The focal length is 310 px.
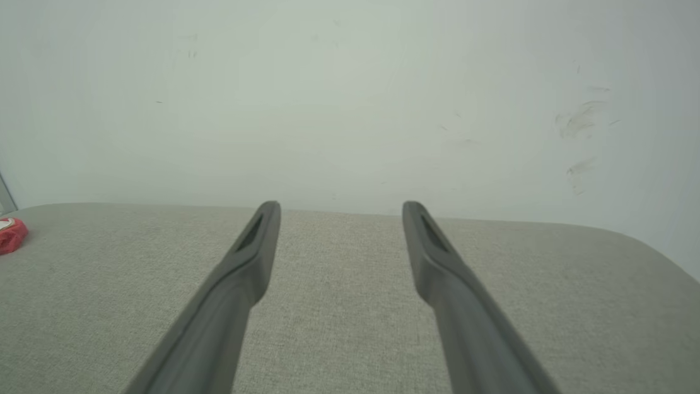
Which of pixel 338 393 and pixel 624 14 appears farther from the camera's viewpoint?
pixel 624 14

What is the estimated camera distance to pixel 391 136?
2.015 feet

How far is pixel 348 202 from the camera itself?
68.6 centimetres

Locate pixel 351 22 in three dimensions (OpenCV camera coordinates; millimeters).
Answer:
(3, -313, 543)

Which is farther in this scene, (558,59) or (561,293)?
(558,59)

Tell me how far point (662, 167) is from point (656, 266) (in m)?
0.338

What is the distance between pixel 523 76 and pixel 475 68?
84mm

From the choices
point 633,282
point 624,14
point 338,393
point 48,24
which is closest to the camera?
point 338,393

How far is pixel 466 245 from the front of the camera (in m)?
0.391

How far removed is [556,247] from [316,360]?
0.325 meters

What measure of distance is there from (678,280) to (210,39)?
31.33 inches

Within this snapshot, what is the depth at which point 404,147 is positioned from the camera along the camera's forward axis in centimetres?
62.0

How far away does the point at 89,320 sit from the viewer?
28.0 cm

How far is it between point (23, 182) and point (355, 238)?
101.9cm

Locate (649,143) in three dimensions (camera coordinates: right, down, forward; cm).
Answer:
(54.7, -9.8, 55.5)

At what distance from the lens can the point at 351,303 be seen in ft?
0.979

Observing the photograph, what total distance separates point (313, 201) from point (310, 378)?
0.484 metres

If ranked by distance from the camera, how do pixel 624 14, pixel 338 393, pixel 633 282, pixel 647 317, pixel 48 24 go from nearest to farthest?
pixel 338 393 → pixel 647 317 → pixel 633 282 → pixel 624 14 → pixel 48 24

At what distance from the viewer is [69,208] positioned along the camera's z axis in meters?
0.554

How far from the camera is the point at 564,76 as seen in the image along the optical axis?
53.4 centimetres

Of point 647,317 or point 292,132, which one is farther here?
point 292,132

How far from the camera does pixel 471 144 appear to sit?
0.601 m

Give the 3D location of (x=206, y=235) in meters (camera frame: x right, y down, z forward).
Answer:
(-0.201, 0.053, 0.422)
